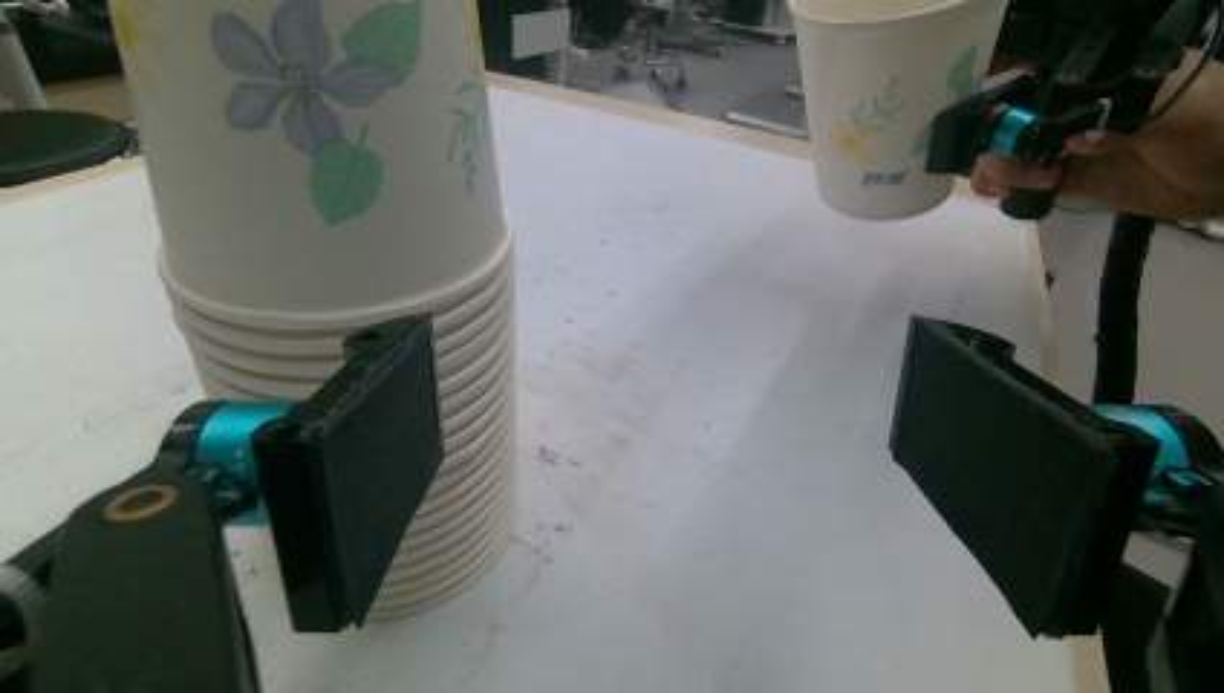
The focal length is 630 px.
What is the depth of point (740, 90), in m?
3.203
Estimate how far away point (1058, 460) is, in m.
0.071
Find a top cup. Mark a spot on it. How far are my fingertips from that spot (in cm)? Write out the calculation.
Where the fingertips would meet: pixel (665, 387), depth ≈ 11.4 cm
Top cup: pixel (313, 99), depth ≈ 9.7 cm
Forward = object depth - fingertip depth = 9.7 - 11.4 = -1.7 cm
Right of the fingertips ≈ -5.6 cm
Down from the fingertips ≈ -4.6 cm
Total distance = sqrt(forward^2 + right^2 + down^2) = sqrt((-1.7)^2 + (-5.6)^2 + (-4.6)^2) = 7.4 cm
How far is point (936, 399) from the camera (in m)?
0.095
